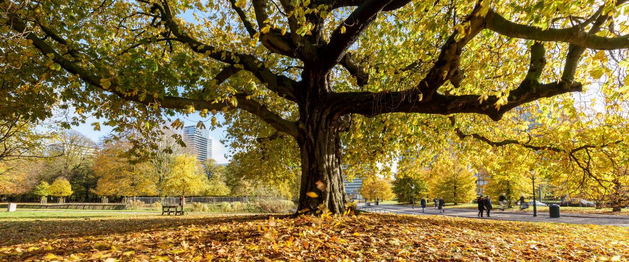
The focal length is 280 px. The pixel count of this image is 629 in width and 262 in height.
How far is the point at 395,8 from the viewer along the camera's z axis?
221 inches

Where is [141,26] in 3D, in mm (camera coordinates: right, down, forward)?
(-5548, -3360, 8930)

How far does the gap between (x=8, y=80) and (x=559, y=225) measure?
16.0 metres

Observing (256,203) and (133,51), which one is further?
(256,203)

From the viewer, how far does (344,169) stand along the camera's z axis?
520 inches

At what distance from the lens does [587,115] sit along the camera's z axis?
20.6ft

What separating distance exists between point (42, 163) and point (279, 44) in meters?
53.8

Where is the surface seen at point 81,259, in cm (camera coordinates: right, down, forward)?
(-284, 156, 338)

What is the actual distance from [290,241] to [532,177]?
78.5 feet

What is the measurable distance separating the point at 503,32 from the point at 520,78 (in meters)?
4.15

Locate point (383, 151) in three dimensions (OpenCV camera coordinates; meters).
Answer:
(2.56, 0.76, 10.34)

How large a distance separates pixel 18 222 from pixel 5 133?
649cm

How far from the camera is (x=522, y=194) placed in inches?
1171

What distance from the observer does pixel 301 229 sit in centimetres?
468

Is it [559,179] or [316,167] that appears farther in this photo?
[559,179]

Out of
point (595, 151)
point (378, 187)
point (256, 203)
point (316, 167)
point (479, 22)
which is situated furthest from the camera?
point (378, 187)

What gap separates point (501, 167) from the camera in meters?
11.4

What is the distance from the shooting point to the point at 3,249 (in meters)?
4.50

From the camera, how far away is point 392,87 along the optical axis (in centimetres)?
738

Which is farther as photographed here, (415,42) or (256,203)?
(256,203)

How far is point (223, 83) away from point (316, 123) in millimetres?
3524

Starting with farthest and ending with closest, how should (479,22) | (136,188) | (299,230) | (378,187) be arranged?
(378,187) > (136,188) > (299,230) > (479,22)

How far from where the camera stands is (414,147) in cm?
1049
